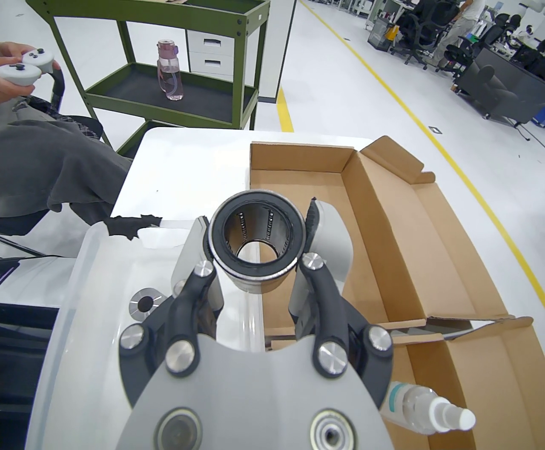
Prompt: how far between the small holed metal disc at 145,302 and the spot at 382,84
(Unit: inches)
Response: 126.5 inches

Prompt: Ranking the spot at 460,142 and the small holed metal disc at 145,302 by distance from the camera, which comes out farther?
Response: the spot at 460,142

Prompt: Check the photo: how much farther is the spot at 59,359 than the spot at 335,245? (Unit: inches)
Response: 2.8 inches

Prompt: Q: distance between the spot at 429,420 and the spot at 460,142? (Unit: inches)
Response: 105.6 inches

